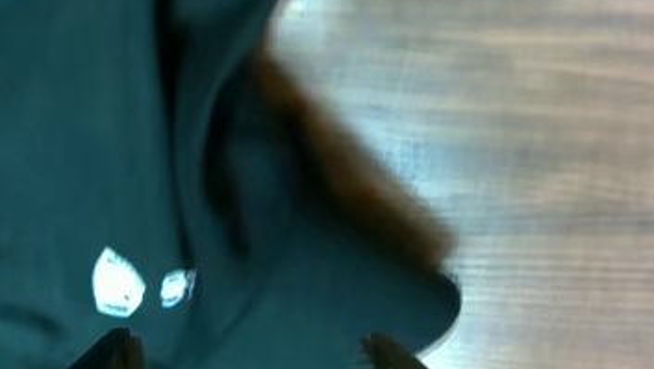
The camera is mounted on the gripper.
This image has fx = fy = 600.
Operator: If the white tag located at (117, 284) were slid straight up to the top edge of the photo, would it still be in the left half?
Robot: yes
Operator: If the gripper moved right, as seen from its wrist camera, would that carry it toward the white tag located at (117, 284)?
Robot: no
